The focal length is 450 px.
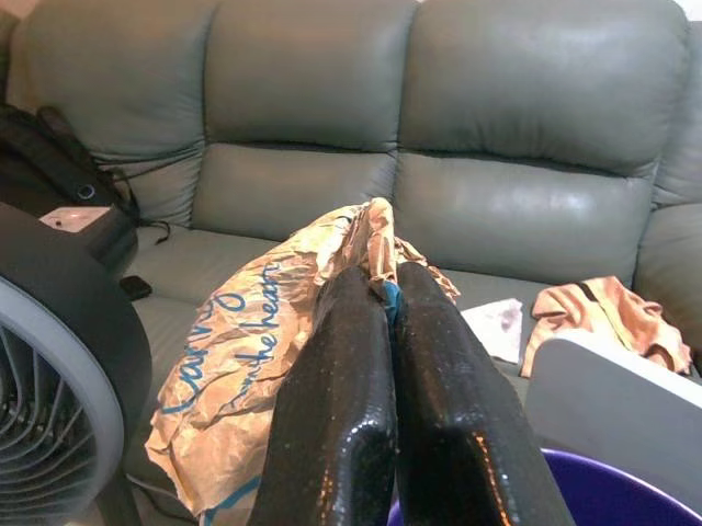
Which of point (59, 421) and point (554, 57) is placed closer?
point (59, 421)

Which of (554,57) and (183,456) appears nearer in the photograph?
(183,456)

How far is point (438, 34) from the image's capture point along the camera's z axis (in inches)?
37.01

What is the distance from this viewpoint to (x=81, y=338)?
0.264m

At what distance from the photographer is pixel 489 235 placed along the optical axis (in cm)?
93.3

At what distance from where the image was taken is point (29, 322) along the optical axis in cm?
24.5

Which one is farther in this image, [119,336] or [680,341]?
[680,341]

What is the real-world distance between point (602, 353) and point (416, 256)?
0.385m

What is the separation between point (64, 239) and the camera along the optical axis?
0.293 m

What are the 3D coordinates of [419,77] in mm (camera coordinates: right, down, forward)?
(155, -400, 963)

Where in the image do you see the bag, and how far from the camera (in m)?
(253, 351), 0.121 m

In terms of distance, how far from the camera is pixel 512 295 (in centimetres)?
87.3

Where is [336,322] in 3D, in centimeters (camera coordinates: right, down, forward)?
(-0.2, 1.0, 6.9)

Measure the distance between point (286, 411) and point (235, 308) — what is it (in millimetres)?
75

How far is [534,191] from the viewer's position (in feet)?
3.053

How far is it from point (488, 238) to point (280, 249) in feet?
2.795

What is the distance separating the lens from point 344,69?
0.993 meters

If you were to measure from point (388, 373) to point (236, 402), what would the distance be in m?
0.056
